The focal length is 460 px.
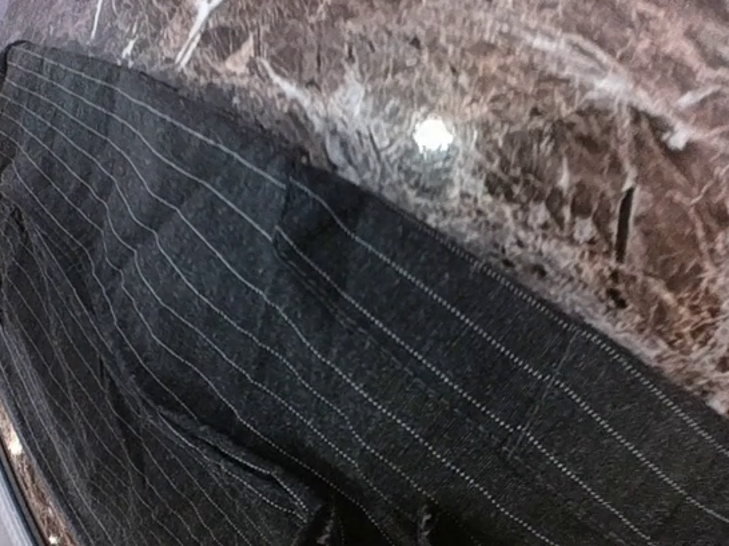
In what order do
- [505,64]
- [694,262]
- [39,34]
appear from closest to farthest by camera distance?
1. [694,262]
2. [505,64]
3. [39,34]

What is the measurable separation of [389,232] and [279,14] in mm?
95

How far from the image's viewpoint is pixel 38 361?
0.21m

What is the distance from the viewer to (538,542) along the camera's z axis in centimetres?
7.6

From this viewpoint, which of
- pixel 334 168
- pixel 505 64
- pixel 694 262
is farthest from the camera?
pixel 334 168

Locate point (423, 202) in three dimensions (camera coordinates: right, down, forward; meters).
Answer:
(0.015, -0.017, 0.111)

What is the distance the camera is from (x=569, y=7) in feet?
0.30

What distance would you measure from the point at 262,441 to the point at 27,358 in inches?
7.77

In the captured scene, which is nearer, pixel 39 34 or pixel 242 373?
pixel 242 373

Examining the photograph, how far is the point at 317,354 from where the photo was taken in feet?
0.33

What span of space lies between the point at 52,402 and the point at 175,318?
142mm

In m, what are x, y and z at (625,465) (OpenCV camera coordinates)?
(0.049, 0.036, 0.071)

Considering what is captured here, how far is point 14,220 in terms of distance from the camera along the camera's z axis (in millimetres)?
228

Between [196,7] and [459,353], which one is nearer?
[459,353]

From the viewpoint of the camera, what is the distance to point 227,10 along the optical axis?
0.15 meters

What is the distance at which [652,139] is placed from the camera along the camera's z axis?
8.4 centimetres

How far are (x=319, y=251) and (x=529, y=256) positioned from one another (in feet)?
0.15

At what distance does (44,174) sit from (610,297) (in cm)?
26.1

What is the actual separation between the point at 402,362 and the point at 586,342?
0.04 meters

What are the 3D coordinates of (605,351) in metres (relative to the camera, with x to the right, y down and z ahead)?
(0.046, 0.015, 0.077)

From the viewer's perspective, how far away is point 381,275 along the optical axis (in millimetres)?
96

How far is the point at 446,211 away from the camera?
4.26 inches
